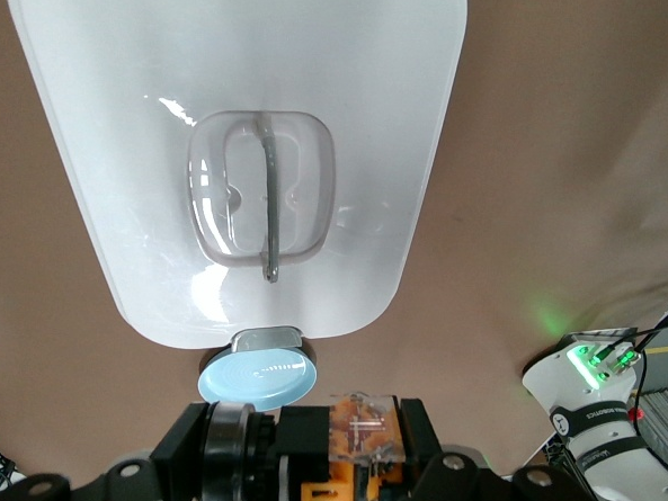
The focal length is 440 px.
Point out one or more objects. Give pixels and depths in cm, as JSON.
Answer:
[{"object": "switch", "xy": [257, 377], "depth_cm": 68.1}]

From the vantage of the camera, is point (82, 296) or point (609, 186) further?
point (609, 186)

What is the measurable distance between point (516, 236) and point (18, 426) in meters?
0.808

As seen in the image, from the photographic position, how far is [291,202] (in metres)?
0.304

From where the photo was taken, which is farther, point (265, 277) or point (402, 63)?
point (265, 277)

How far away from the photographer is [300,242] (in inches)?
13.00

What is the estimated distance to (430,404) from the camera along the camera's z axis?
875 millimetres

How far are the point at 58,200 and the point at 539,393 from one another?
2.712 feet

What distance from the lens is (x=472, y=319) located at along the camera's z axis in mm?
703

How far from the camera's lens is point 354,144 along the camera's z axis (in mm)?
284

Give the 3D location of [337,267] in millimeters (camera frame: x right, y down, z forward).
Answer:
(3, 14, 354)

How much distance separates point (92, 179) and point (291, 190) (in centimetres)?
12.2

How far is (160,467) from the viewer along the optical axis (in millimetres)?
115

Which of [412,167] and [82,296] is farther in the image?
[82,296]

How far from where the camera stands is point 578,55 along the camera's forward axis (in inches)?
17.38

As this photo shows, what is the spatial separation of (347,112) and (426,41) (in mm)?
59

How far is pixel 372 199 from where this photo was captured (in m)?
0.317

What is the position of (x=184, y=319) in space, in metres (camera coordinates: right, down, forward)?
(-0.124, 0.057, 0.358)
